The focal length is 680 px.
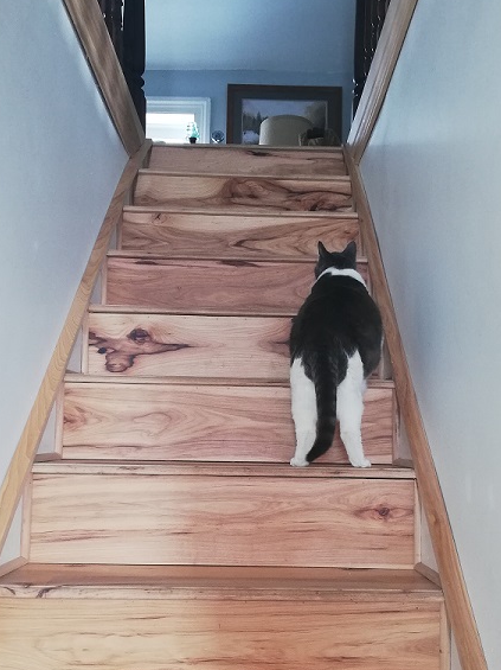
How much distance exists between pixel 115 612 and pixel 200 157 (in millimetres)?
2186

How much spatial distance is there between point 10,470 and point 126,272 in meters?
0.89

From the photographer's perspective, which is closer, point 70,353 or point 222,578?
point 222,578

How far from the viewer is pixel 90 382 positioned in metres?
1.61

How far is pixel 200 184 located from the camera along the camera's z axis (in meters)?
2.61

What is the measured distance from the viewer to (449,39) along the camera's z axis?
55.8 inches

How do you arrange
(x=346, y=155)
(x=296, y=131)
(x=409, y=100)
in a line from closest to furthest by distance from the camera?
(x=409, y=100)
(x=346, y=155)
(x=296, y=131)

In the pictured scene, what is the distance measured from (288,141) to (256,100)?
1.22 metres

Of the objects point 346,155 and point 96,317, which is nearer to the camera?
point 96,317

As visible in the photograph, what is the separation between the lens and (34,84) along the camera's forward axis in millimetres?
1532

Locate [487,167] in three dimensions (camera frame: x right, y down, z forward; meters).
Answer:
(0.37, -0.26, 1.09)

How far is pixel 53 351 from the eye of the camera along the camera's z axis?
1.62 metres

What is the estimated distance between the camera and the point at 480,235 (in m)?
1.12

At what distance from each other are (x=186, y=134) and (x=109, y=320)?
4.00 meters

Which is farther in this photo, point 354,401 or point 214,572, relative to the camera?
point 354,401

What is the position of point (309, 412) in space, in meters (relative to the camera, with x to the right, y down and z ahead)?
(0.13, 0.17, 1.50)

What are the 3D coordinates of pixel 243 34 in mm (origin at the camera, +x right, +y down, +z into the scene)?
(-46, -2025, 4880)

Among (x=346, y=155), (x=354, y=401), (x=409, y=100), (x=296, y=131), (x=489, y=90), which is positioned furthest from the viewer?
(x=296, y=131)

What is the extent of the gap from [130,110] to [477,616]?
7.28 feet

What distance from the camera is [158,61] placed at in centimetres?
518

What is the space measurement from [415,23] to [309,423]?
3.51 feet

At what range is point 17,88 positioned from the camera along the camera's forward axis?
141 cm

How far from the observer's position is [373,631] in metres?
1.10
